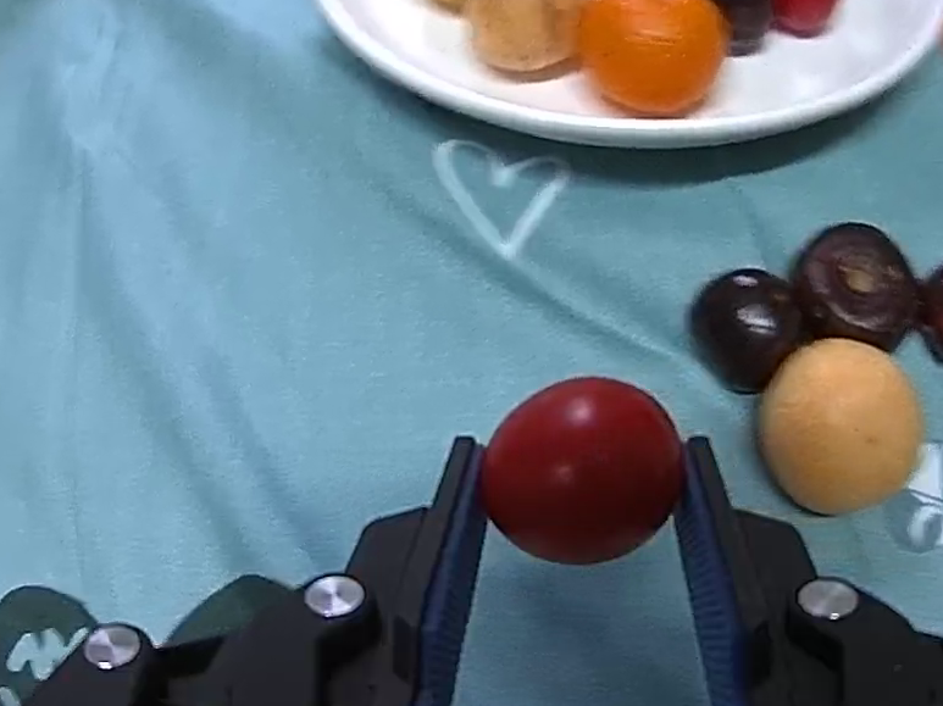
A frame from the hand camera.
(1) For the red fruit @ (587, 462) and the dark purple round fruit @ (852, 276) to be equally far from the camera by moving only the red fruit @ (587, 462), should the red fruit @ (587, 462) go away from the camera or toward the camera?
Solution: away from the camera
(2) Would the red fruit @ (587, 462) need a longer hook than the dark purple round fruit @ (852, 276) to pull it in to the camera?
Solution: no
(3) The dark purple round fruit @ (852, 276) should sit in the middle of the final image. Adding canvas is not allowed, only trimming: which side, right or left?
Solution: left
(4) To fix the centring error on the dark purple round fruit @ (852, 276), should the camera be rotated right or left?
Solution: right
